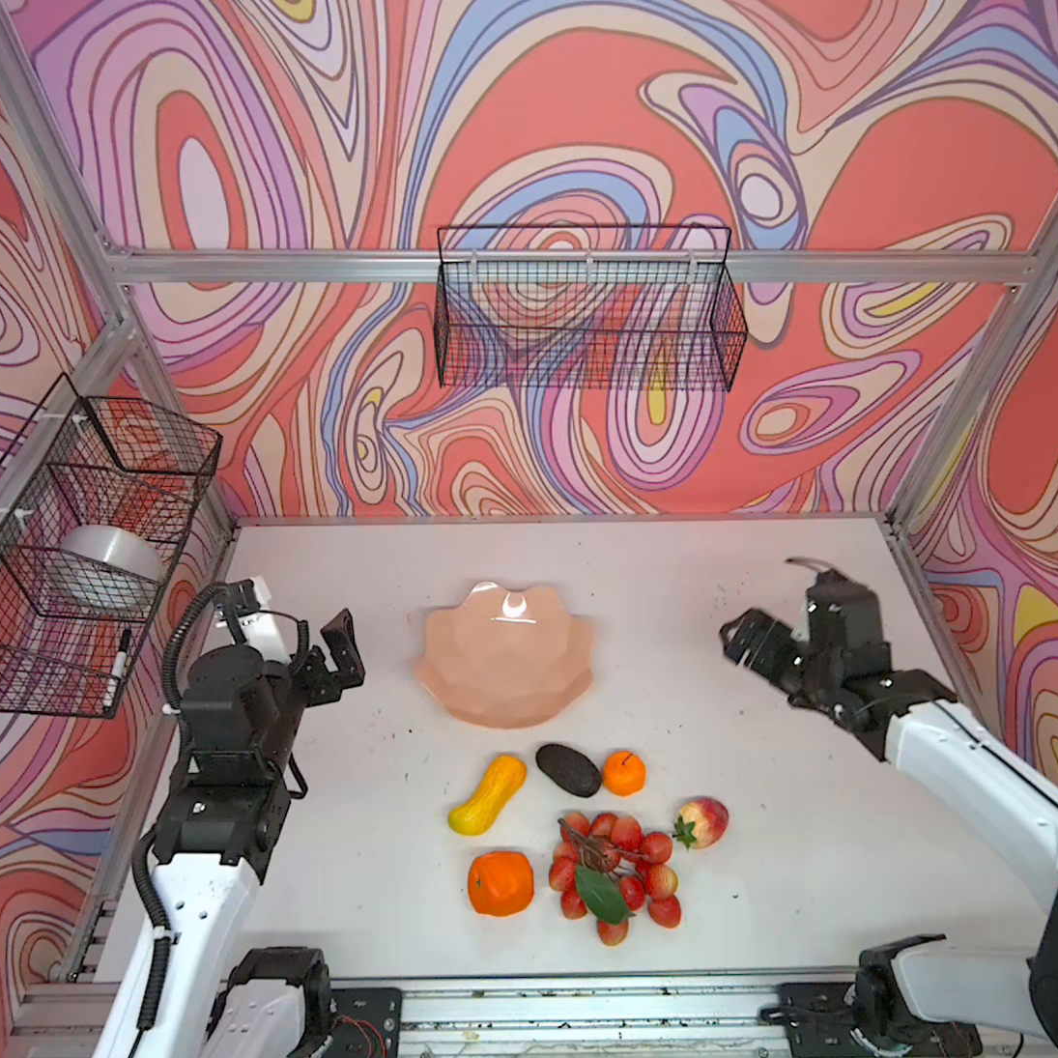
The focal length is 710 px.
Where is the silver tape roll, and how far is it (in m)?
(118, 543), 0.762 m
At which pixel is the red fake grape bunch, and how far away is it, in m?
(608, 867), 0.822 m
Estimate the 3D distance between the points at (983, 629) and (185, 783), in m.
1.07
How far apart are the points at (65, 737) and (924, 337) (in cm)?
126.9
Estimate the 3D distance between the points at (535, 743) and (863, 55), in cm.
88.9
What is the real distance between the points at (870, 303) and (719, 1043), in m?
0.95
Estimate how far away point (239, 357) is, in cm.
103.6
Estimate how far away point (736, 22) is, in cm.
76.3
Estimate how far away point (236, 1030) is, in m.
0.57
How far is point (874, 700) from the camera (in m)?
0.61
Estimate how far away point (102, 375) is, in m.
0.87
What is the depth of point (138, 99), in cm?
79.1
